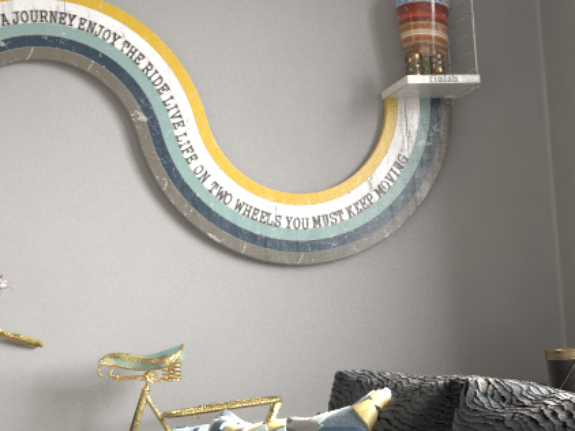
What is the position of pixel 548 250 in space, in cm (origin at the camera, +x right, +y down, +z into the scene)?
(92, 12, 430)

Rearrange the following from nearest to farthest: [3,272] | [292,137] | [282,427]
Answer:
[282,427]
[3,272]
[292,137]

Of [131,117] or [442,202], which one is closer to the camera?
[131,117]

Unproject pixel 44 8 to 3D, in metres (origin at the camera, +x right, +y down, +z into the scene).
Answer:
(-0.79, -0.67, 3.91)

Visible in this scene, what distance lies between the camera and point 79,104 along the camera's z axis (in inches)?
155

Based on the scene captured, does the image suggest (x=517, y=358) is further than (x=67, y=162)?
Yes

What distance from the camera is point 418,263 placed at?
417 centimetres

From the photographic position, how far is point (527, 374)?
4222 millimetres

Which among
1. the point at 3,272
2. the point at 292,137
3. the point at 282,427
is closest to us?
the point at 282,427

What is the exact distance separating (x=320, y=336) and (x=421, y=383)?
133cm

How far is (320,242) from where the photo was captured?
4.05m

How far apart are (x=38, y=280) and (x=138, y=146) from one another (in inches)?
21.5

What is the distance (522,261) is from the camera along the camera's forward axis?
427 centimetres

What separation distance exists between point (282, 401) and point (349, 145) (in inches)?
35.6

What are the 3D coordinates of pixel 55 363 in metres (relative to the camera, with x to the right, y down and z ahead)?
(-0.74, 0.47, 3.83)

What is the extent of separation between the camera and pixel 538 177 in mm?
4317

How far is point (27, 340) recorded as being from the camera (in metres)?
3.44

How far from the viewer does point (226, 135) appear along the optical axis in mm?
4048

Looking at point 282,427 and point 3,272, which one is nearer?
point 282,427

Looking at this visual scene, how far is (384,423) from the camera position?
274 centimetres

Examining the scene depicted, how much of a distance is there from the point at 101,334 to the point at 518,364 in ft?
4.77

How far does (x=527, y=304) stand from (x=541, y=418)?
2202mm

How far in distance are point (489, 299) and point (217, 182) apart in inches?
41.1
